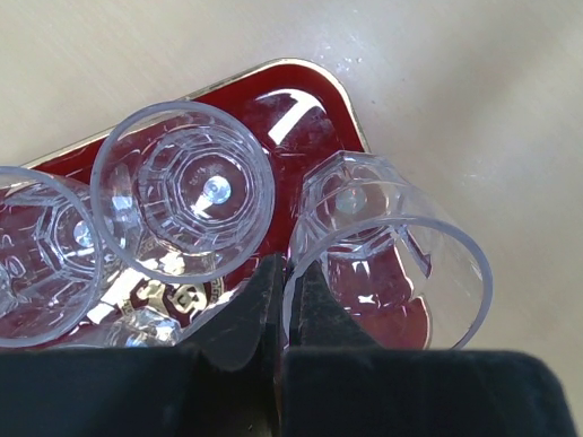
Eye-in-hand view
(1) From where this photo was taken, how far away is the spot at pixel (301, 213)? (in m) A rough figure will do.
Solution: 0.21 meters
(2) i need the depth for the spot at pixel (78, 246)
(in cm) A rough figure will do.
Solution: 22 centimeters
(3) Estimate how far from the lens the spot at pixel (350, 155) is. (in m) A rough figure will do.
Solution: 0.22 meters
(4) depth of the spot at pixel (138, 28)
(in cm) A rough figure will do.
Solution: 22 centimeters
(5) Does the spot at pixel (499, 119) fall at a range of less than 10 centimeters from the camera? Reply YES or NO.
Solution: NO
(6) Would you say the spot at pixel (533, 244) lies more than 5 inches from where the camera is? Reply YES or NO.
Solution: YES
